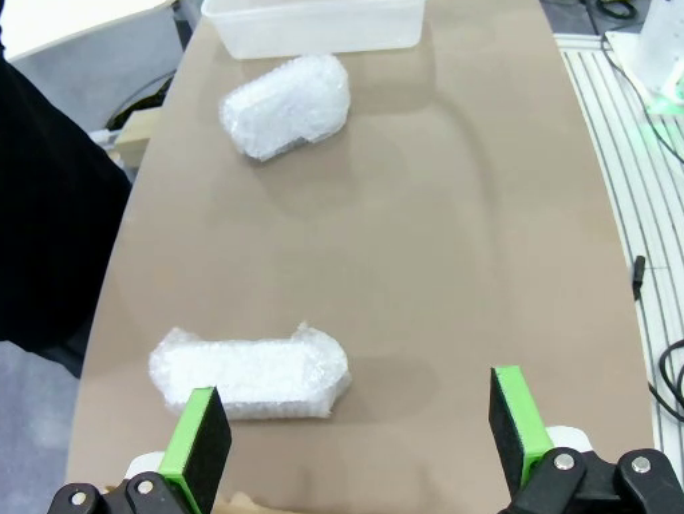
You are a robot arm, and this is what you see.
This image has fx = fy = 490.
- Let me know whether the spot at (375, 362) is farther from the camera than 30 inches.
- no
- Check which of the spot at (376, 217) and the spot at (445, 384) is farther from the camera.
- Of the spot at (376, 217) and the spot at (445, 384), the one sitting further away is the spot at (376, 217).
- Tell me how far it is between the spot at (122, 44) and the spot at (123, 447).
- A string stretched from the spot at (122, 44) to the spot at (123, 447) would measure 99.8 inches.
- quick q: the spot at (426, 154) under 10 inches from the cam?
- no
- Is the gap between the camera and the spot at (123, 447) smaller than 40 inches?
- yes
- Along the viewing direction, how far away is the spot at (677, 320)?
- The depth at the spot at (677, 320) is 21.5 inches.
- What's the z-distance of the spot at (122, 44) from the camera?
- The distance from the camera to the spot at (122, 44) is 91.8 inches.
